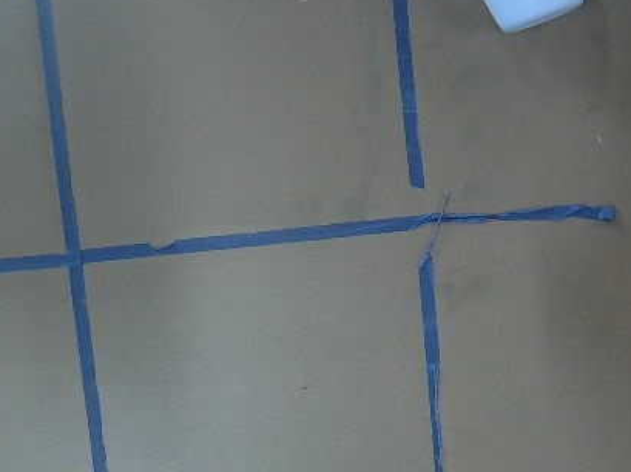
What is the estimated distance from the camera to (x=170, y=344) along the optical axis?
51.1cm

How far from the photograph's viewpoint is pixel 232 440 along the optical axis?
50.9cm

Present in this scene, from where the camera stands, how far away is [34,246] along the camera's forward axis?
1.694 ft

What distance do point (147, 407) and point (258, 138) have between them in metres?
0.207

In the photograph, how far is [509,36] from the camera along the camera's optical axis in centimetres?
49.5

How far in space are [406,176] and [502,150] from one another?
6.9 centimetres

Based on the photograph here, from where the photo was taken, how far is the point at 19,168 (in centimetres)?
51.7

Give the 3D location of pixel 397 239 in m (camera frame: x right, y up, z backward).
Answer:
(0.057, -0.003, -0.501)

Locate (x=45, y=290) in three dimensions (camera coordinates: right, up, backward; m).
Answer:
(-0.190, -0.039, -0.516)

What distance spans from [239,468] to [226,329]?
101mm

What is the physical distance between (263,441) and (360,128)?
0.761 feet

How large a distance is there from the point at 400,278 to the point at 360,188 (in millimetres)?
69

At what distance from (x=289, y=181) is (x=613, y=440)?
0.295 metres

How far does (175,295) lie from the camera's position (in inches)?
20.09

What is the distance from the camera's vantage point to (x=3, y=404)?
51.9 cm

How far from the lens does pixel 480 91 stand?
497 mm

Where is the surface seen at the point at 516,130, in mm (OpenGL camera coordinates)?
(139, 73, -495)

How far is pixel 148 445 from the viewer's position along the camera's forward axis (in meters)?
0.512
